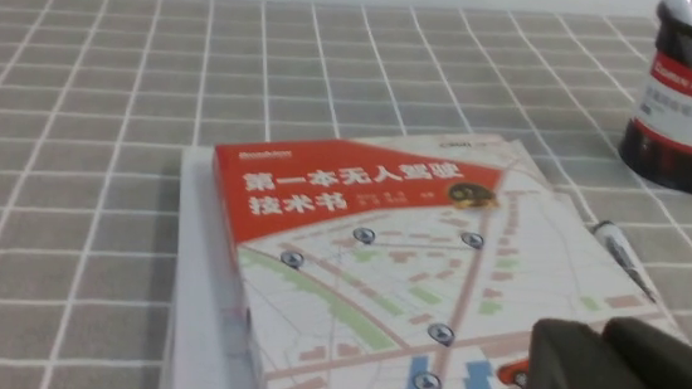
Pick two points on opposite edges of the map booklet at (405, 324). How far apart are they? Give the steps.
Physical span ≈ 17.7 cm
Edges: (248, 331), (666, 313)
Apparent span = √((666 − 248)² + (331 − 313)²) = 418 px
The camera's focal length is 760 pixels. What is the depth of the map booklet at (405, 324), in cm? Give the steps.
Distance = focal length × physical span / apparent span = 760 × 17.7 / 418 = 32.2 cm
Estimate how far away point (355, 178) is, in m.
0.407
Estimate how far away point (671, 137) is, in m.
0.478
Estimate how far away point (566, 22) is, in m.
0.746
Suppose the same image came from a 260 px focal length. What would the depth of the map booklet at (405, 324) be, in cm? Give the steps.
Distance = focal length × physical span / apparent span = 260 × 17.7 / 418 = 11.0 cm
